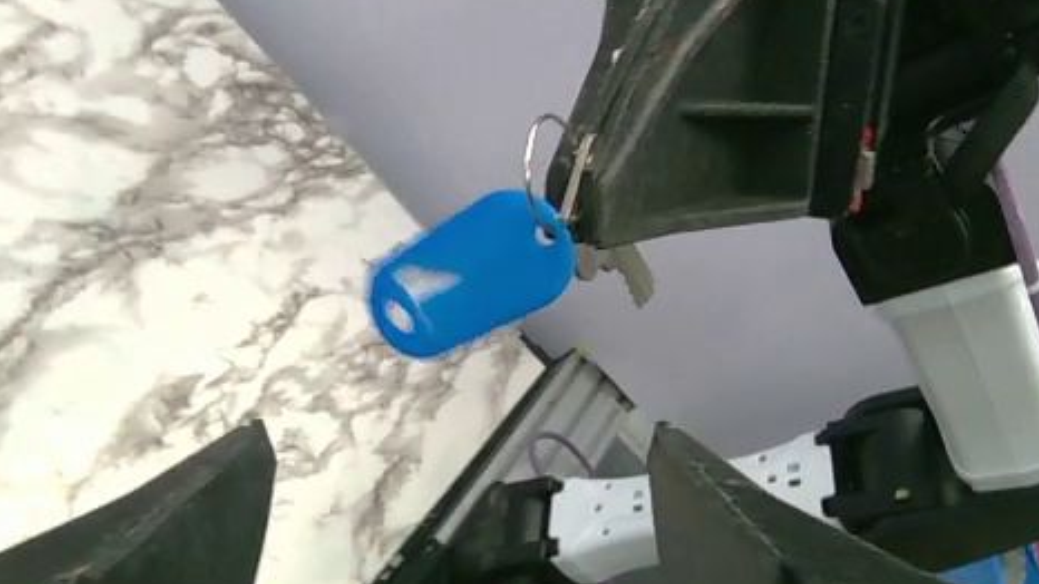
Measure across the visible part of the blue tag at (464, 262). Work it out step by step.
Real size ≈ 2.1 cm
Edge pixels: (444, 222), (497, 328)
Size in pixels = sqrt((497 - 444)^2 + (328 - 222)^2) = 119 px
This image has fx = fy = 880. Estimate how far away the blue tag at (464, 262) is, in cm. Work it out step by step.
Depth = focal length * real size / size in pixels = 880 * 2.1 / 119 = 15.5 cm
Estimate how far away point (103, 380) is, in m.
0.63
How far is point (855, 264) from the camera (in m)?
0.34
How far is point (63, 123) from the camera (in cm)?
70.1
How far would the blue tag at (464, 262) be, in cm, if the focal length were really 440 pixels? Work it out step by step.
Depth = focal length * real size / size in pixels = 440 * 2.1 / 119 = 7.8 cm
